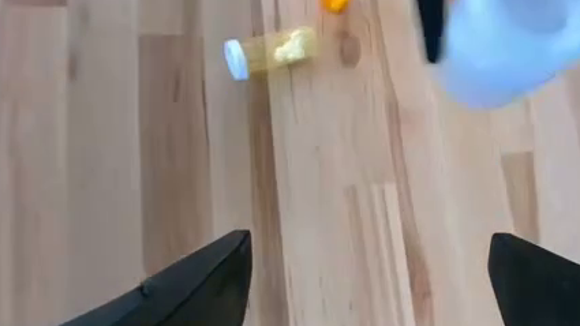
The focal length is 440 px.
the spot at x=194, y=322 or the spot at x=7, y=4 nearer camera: spot at x=194, y=322
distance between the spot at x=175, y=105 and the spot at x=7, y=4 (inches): 4.9
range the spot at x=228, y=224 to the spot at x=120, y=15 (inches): 6.5
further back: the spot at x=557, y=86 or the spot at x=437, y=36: spot at x=557, y=86
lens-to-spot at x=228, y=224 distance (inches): 12.3
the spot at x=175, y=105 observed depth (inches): 12.6
